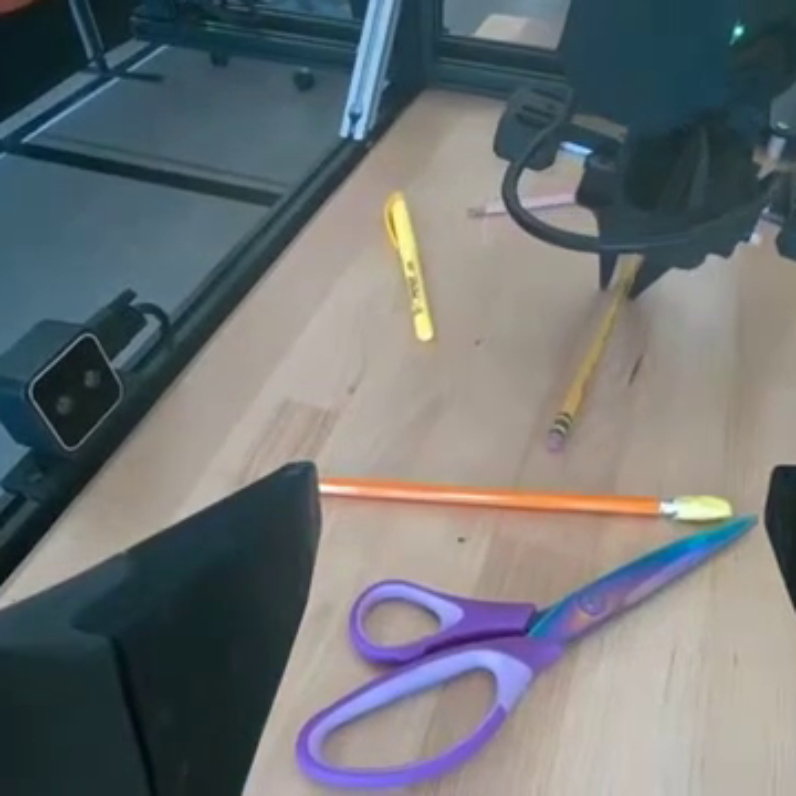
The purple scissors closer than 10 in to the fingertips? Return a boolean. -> True
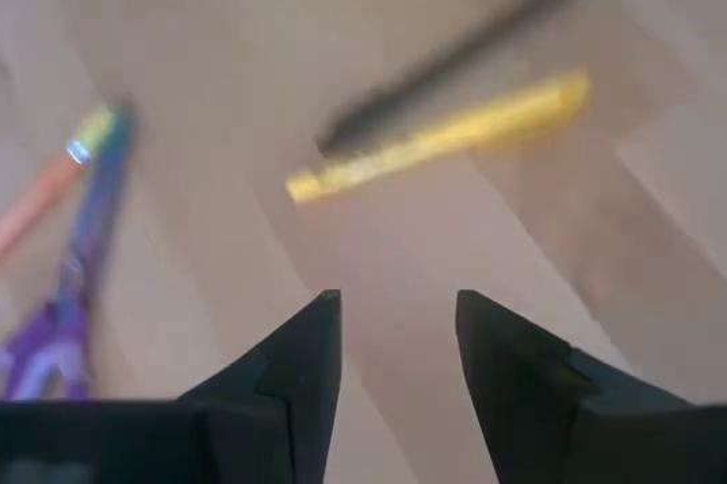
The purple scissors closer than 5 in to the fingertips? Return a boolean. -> False
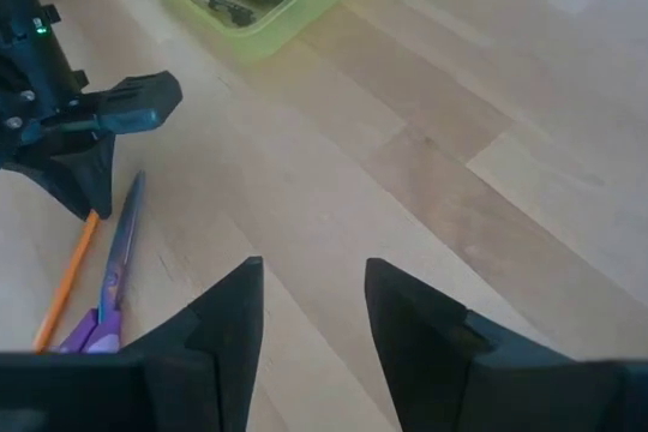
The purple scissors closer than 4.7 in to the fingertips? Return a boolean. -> False
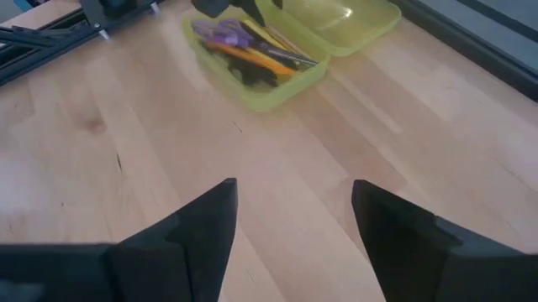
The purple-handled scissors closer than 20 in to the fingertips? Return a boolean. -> True
